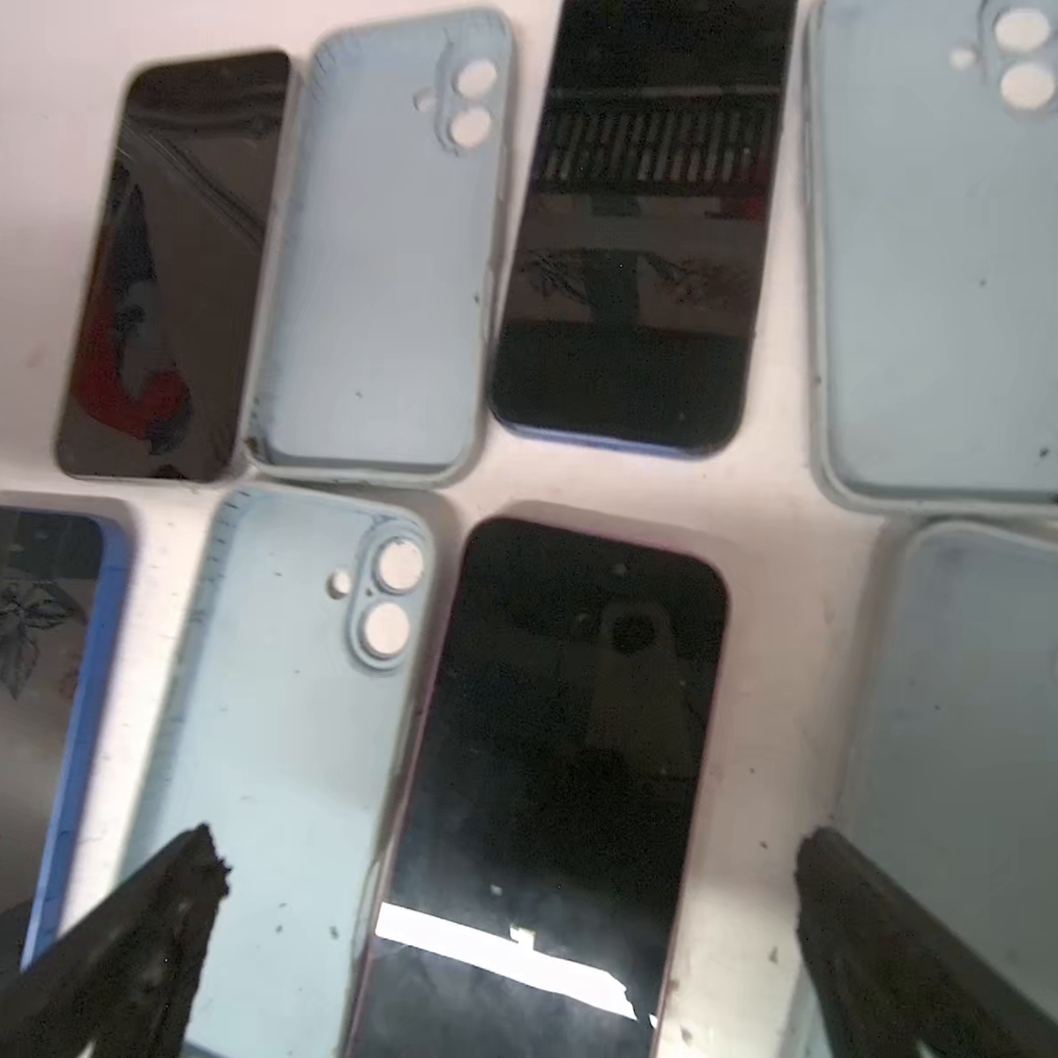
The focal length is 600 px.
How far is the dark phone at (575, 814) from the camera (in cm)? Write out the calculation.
Physical size ≈ 6.9 cm
Opposite edges: (410, 784), (688, 835)
Apparent size = √((688 − 410)² + (835 − 784)²) = 283 px
Distance = focal length × physical size ÷ apparent size = 600 × 6.9 ÷ 283 = 14.6 cm
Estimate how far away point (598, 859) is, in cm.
14.3
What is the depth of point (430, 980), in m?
0.147
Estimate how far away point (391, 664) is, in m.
0.169
